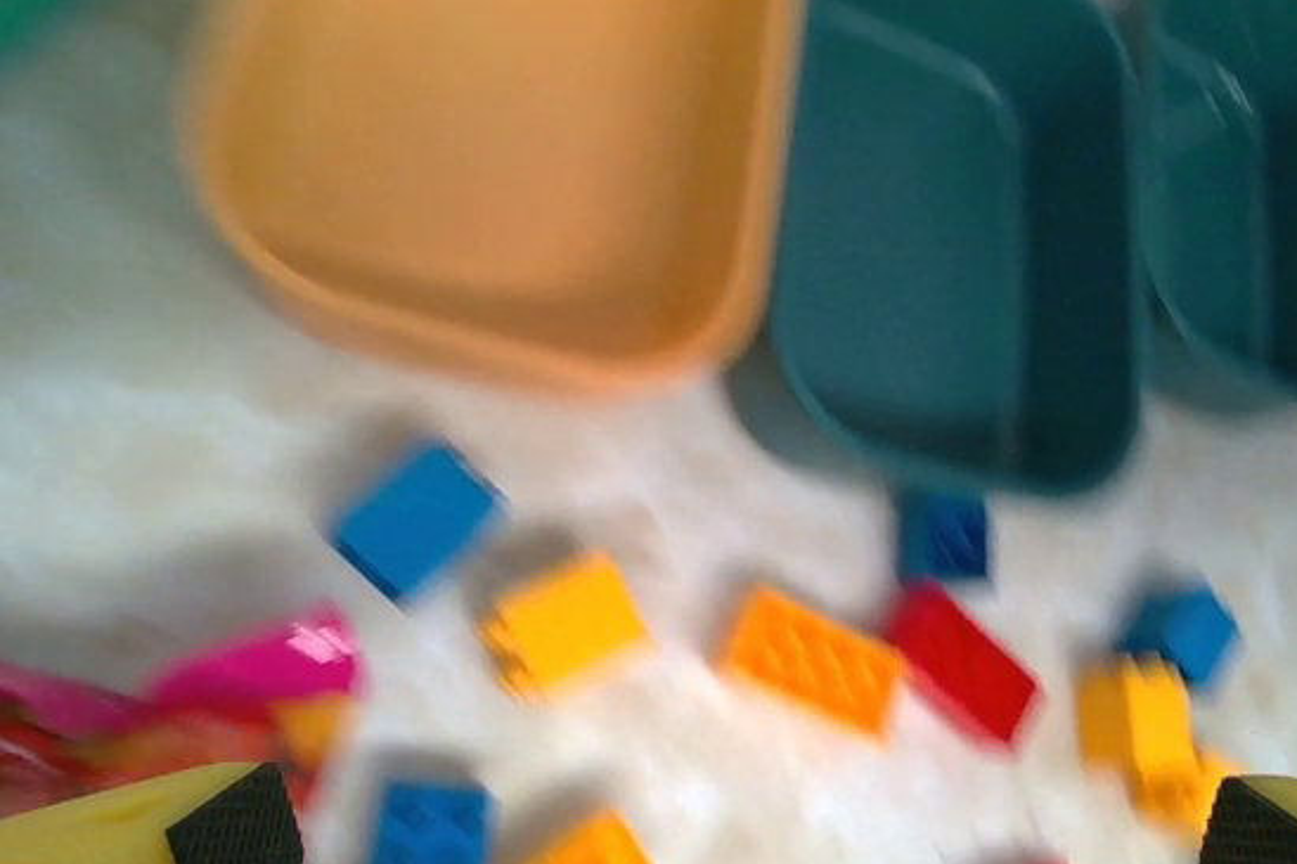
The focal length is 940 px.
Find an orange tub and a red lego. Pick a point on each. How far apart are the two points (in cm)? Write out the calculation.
Orange tub: pixel (491, 124), depth ≈ 34.0 cm
Red lego: pixel (964, 671), depth ≈ 35.4 cm
Offset across the image ≈ 26.9 cm
Depth offset = 35.4 - 34.0 = 1.4 cm
Distance = √(offset across the image² + depth offset²) = √(26.9² + 1.4²) = 26.9 cm
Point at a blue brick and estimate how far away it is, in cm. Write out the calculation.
Position in the image: (429, 510)
Opposite edges: (364, 574), (470, 469)
Span in the image = √((470 - 364)² + (574 - 469)²) = 149 px
Actual span ≈ 4.3 cm
Distance from the camera = focal length · actual span / span in the image = 940 · 4.3 / 149 = 27.1 cm
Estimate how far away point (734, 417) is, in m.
0.36
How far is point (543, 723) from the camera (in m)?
0.30
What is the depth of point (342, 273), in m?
0.31
